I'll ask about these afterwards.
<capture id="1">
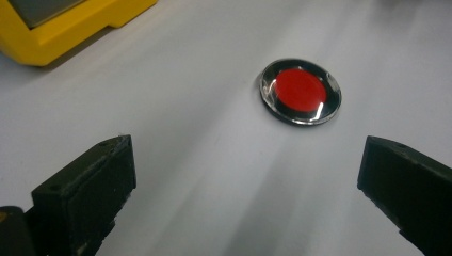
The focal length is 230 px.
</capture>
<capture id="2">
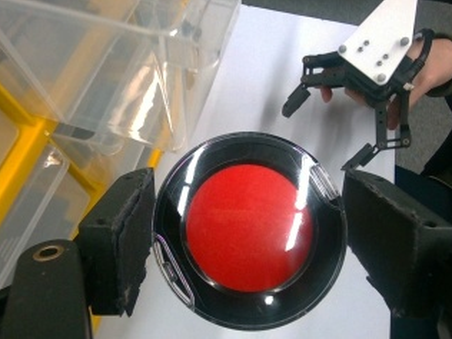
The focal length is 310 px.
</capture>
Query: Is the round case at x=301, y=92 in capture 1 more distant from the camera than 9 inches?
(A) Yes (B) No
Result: (B) No
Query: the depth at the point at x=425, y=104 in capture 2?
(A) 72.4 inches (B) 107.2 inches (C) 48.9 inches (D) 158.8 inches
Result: (C) 48.9 inches
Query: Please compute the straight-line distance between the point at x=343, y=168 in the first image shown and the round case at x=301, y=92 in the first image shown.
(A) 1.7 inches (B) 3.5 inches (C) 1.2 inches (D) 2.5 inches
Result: (D) 2.5 inches
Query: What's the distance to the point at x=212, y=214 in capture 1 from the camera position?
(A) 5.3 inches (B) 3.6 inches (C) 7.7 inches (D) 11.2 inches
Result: (A) 5.3 inches
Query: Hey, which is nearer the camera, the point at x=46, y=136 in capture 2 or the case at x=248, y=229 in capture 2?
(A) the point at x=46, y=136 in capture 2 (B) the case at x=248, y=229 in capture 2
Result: (B) the case at x=248, y=229 in capture 2
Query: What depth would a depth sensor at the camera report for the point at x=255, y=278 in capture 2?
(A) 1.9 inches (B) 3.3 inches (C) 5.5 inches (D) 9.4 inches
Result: (B) 3.3 inches
